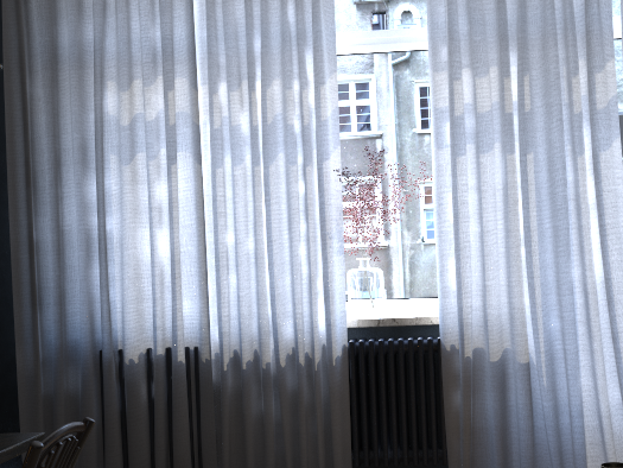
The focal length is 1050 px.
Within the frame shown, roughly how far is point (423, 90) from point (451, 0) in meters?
0.58

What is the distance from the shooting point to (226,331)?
16.3ft

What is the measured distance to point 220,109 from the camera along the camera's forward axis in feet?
16.4

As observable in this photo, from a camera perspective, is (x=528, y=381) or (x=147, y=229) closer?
(x=528, y=381)

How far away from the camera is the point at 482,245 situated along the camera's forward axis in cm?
478

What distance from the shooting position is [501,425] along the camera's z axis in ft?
15.6

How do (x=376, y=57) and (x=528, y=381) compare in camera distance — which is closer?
(x=528, y=381)

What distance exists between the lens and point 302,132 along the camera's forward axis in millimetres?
4907

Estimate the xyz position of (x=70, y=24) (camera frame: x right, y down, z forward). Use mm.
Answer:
(-1139, -996, 5130)

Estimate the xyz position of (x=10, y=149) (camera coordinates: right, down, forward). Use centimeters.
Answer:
(-143, -41, 518)

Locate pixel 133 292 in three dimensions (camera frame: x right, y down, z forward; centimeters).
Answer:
(-84, 28, 508)

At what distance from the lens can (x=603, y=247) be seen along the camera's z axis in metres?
4.66

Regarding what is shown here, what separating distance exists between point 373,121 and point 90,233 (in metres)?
1.48

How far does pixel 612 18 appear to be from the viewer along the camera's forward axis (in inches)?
200

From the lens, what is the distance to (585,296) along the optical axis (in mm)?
4682

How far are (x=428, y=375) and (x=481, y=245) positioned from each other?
66 centimetres

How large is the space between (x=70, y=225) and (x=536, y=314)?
2.26m

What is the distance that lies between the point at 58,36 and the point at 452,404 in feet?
8.44

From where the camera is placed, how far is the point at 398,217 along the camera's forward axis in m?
5.27

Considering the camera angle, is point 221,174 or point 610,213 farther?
point 221,174

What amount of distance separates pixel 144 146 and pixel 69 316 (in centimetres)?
89
